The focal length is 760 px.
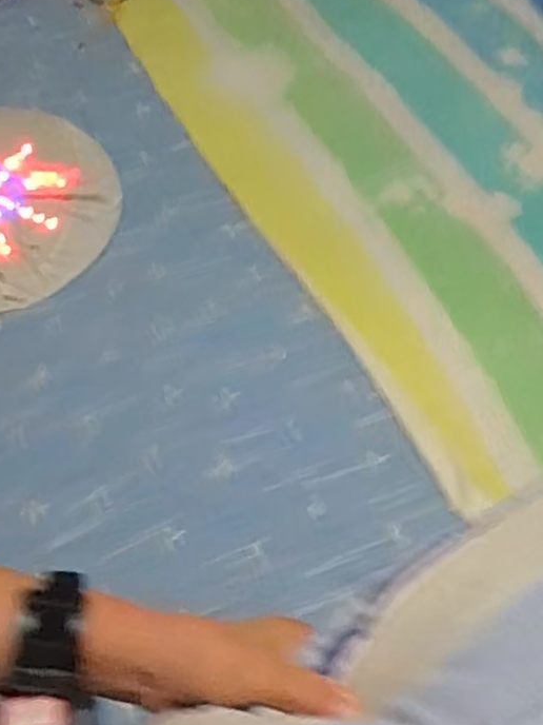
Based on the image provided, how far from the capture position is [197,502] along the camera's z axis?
2.812 ft

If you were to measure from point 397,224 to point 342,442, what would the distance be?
44.2 centimetres

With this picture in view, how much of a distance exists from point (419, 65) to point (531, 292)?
50.0 centimetres

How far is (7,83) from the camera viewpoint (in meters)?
1.242

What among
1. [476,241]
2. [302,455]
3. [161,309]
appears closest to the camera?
[302,455]

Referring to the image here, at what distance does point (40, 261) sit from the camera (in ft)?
3.337

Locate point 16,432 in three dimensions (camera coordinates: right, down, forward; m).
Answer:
(-0.303, 0.083, 0.871)

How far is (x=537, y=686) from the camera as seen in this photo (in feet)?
0.969

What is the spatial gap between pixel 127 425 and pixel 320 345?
0.909ft

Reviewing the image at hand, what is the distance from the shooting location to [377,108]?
1.487m

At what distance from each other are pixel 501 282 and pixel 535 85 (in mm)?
408

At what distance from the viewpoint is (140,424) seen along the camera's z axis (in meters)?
0.914

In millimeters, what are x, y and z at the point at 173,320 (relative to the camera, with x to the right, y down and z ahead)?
(-133, -53, 1008)

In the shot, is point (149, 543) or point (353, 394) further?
point (353, 394)

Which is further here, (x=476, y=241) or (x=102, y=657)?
(x=476, y=241)

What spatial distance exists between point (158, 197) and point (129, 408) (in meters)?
0.356

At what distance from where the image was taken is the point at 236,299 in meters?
1.054

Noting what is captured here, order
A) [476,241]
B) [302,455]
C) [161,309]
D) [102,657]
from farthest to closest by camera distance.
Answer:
1. [476,241]
2. [161,309]
3. [302,455]
4. [102,657]

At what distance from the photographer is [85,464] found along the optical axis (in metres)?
0.866

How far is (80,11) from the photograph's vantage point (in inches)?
51.32

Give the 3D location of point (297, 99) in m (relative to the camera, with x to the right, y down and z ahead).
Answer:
(0.042, -0.494, 1.505)

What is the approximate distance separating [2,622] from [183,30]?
1072 millimetres

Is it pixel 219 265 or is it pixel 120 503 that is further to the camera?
pixel 219 265
